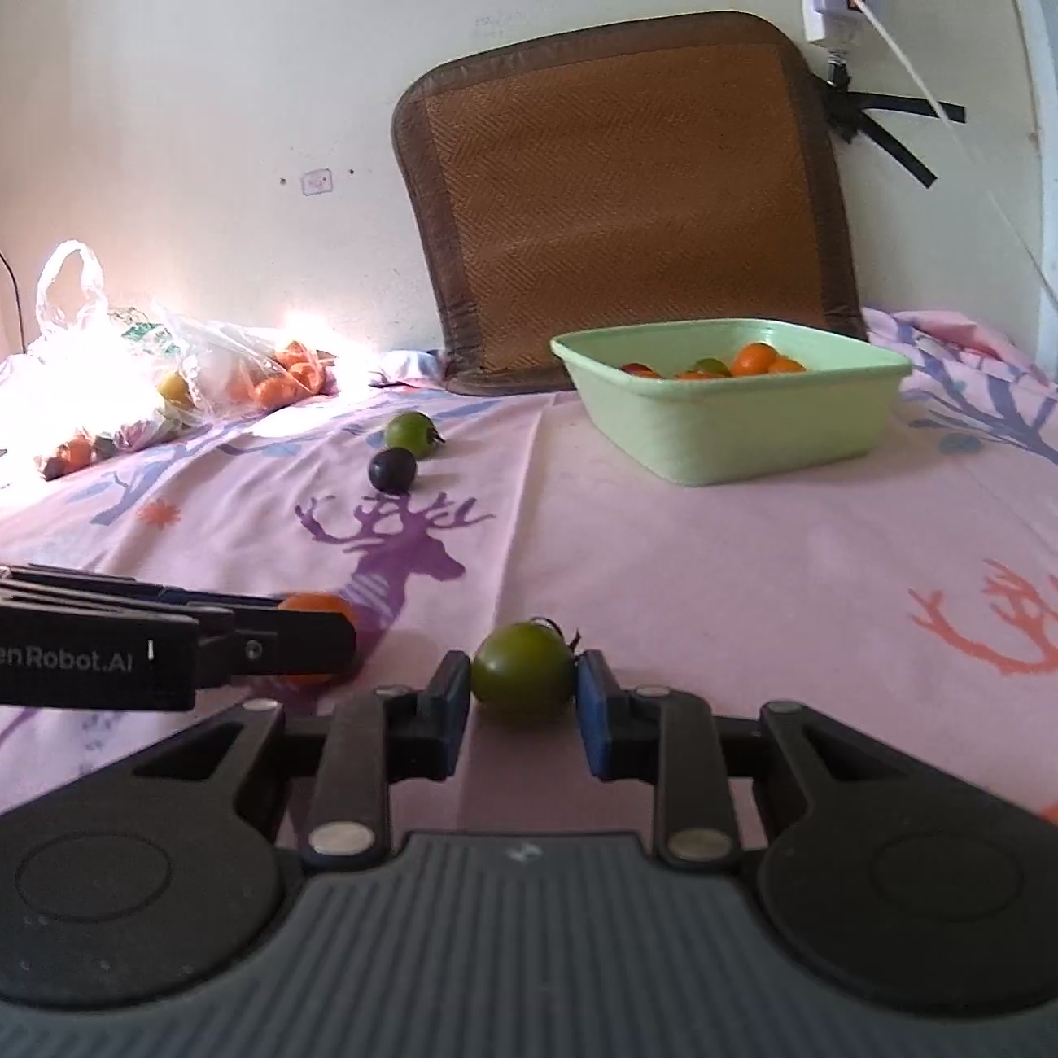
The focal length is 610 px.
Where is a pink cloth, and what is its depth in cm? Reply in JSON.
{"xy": [974, 592], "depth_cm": 17.7}
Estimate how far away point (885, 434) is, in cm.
31.0
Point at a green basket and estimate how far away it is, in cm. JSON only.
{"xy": [712, 431], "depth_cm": 25.3}
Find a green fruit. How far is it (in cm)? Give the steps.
Location: (409, 431)
Opposite edges: (388, 424), (441, 443)
Span in pixels = √((441 - 388)² + (443 - 424)²) = 56 px
Actual span ≈ 3.3 cm
Distance from the camera = focal length × actual span / span in pixels = 610 × 3.3 / 56 = 35.9 cm
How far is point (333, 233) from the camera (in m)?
0.536
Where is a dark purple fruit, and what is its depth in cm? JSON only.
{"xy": [391, 472], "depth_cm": 30.2}
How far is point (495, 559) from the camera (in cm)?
23.7
